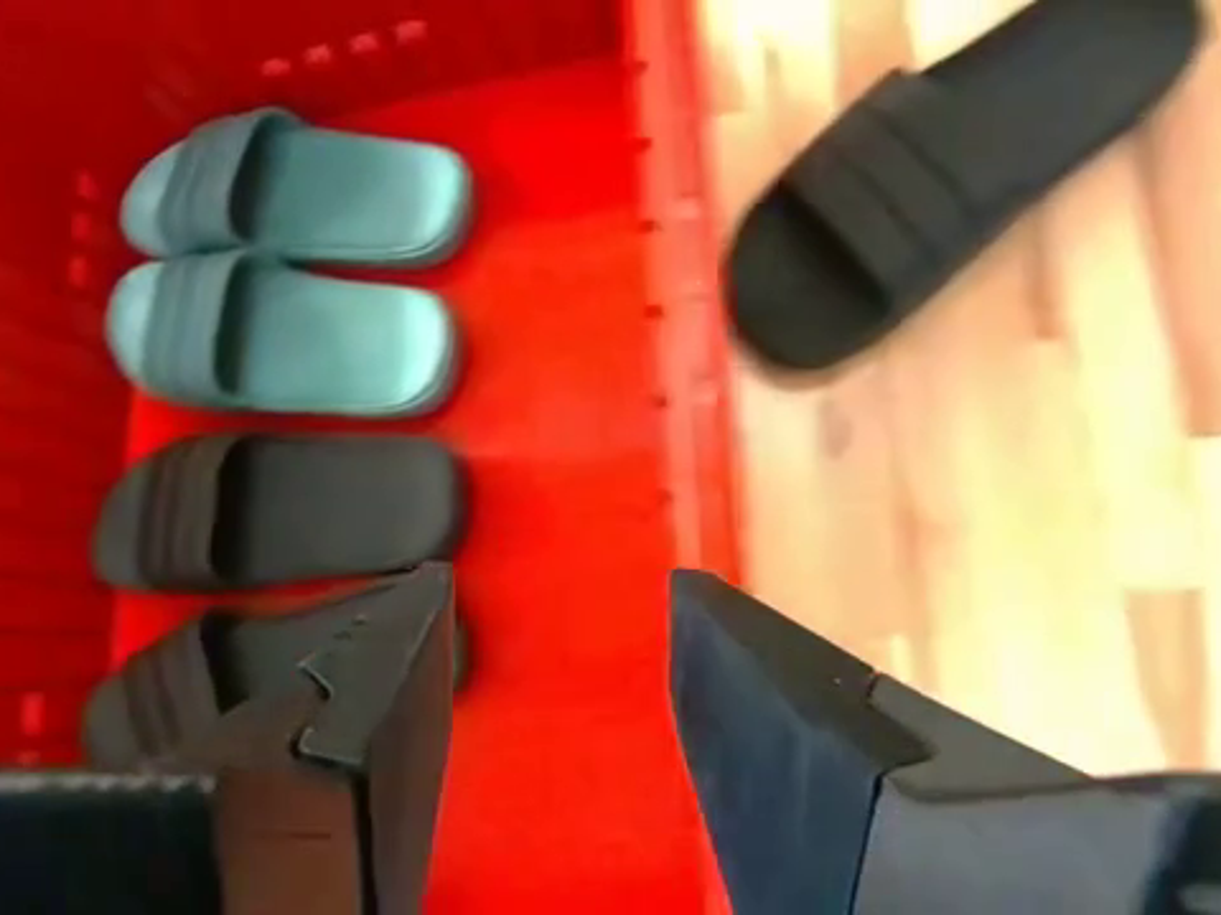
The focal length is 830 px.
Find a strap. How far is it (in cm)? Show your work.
Position in the image: (214, 153)
Endpoints: (188, 246), (249, 112)
Size in the image = sqrt((249 - 188)^2 + (246 - 112)^2) = 147 px
Physical size ≈ 9.6 cm
Distance = focal length * physical size / size in the image = 830 * 9.6 / 147 = 54.2 cm
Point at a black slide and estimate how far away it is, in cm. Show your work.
Position in the image: (965, 135)
Endpoints: (890, 76), (1011, 219)
Size in the image = sqrt((1011 - 890)^2 + (219 - 76)^2) = 187 px
Physical size ≈ 9.1 cm
Distance = focal length * physical size / size in the image = 830 * 9.1 / 187 = 40.4 cm
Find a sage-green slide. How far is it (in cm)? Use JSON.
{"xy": [298, 191], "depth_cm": 53.6}
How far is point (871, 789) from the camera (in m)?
0.06
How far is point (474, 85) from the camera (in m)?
0.54
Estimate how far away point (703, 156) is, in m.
0.28
